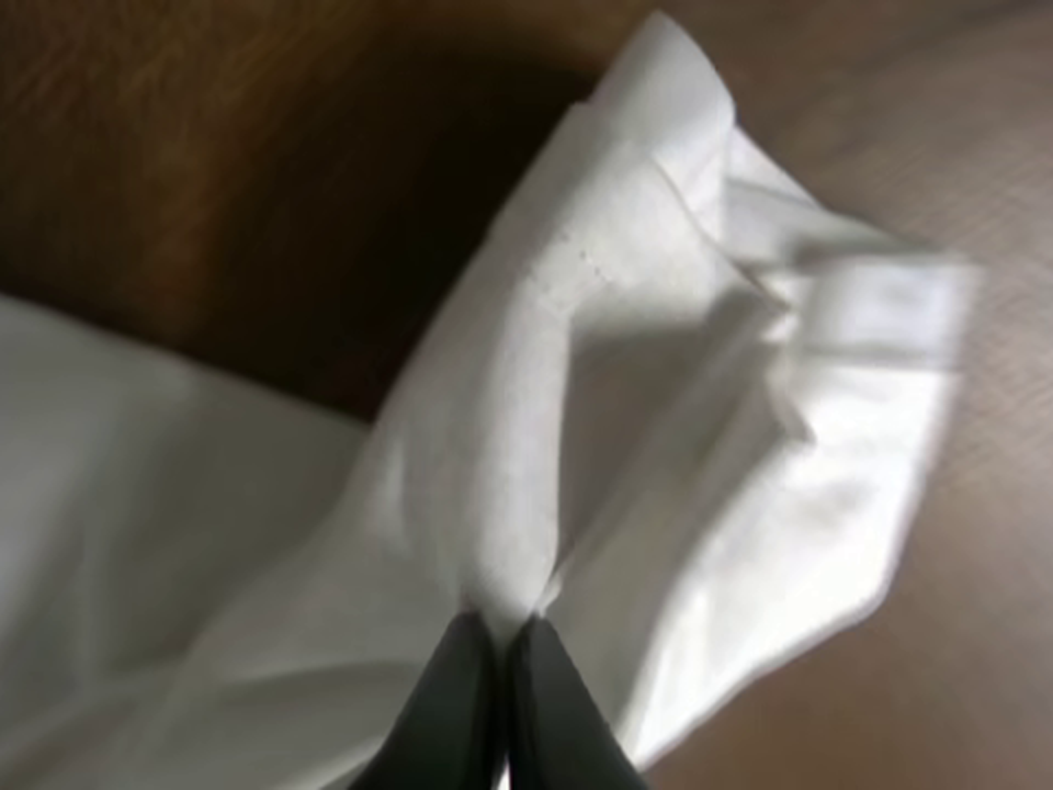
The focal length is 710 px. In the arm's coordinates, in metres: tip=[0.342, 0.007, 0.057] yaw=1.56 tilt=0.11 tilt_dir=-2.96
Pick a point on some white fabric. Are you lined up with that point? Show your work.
White fabric: pixel (132, 602)
Spot straight below the gripper: (502, 529)
Gap right in the image: about -0.089 m
Gap up in the image: about -0.038 m
Image right, in the arm's axes = (cos(yaw), sin(yaw)) = (cos(1.56), sin(1.56)) = (0.011, 1.000)
Image up, in the arm's axes = (-sin(yaw), cos(yaw)) = (-1.000, 0.011)
Move = gap right * image right + gap up * image up = -0.089 * (0.011, 1.000) + (-0.038) * (-1.000, 0.011) = (0.037, -0.089) m
New position = tip + move = (0.342, 0.007) + (0.037, -0.089) = (0.379, -0.082) m
Distance to move = sqrt(0.037^2 + (-0.089)^2) = 0.096 m
Lined up (within 0.02 m)? 0.096 >= 0.02, so no
